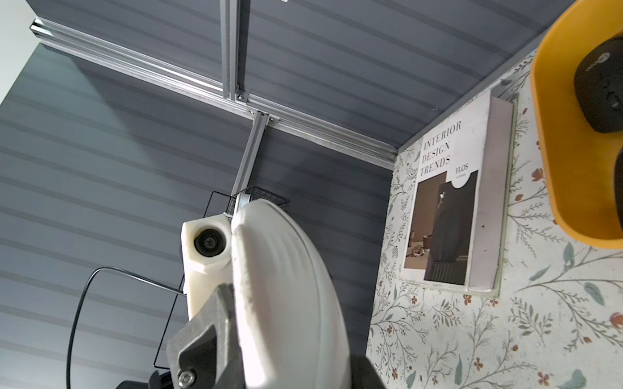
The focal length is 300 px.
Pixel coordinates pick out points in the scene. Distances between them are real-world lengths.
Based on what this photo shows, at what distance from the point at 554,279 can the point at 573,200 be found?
95mm

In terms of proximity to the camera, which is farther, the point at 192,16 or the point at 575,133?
the point at 192,16

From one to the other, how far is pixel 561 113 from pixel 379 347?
48.2 centimetres

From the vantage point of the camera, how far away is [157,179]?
2.294ft

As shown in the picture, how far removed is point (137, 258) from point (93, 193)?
173mm

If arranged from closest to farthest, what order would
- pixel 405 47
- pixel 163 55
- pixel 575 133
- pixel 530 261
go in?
pixel 575 133 → pixel 530 261 → pixel 405 47 → pixel 163 55

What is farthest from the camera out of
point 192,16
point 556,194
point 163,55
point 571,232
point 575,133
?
point 163,55

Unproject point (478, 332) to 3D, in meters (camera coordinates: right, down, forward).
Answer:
(0.216, 0.167, 0.394)

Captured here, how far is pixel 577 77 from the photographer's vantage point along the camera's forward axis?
32.8 cm

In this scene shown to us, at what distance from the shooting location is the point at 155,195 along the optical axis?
27.16 inches

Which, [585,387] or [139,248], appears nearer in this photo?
[585,387]

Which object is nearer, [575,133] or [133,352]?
[575,133]

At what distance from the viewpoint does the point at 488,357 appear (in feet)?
1.21

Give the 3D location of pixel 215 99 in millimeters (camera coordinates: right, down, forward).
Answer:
(-246, -225, 758)

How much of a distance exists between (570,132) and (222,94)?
68.2 cm

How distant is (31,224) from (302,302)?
80.9 cm

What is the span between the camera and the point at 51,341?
57.8 centimetres

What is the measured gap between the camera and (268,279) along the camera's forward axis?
0.08 meters

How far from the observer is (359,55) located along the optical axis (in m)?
0.57

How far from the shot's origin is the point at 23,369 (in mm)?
559

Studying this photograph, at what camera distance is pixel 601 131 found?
30.3cm

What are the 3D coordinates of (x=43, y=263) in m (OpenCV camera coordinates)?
(-0.564, 0.135, 0.610)

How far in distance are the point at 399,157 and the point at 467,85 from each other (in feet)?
0.79
